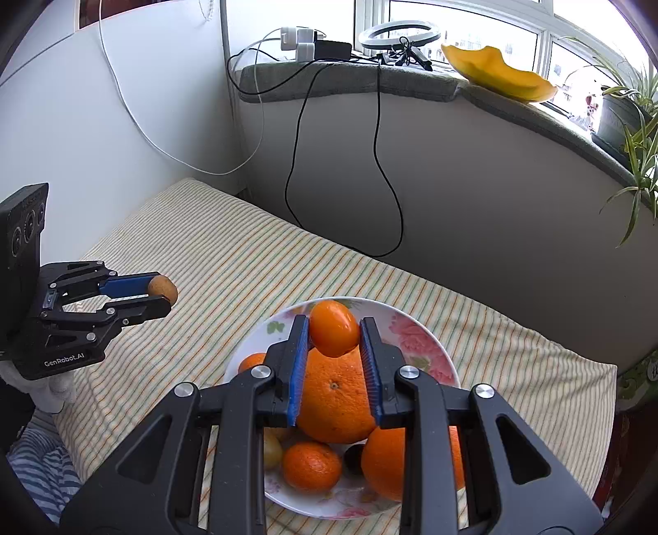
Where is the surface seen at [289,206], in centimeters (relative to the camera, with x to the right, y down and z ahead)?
(-9.6, -12.4, 57.9)

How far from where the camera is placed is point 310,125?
397mm

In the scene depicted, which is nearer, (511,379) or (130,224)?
(511,379)

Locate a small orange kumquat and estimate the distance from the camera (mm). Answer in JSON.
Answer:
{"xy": [333, 332], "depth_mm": 109}

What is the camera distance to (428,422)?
0.055 metres

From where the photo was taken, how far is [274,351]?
3.68 inches

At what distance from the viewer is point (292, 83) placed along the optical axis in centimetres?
35.4

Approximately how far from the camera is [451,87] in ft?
0.803

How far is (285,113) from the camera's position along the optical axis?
1.332ft

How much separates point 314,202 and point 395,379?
0.476m

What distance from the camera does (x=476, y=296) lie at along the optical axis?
0.439 metres

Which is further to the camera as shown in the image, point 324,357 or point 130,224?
point 130,224

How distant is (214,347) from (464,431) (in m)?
0.220

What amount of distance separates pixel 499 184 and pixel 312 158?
325mm

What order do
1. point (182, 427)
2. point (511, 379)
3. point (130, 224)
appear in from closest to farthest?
point (182, 427) → point (511, 379) → point (130, 224)

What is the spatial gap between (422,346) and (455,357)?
0.162 feet

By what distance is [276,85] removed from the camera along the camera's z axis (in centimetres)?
37.3

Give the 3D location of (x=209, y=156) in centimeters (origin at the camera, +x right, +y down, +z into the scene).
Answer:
(-27.3, -23.3, 49.0)
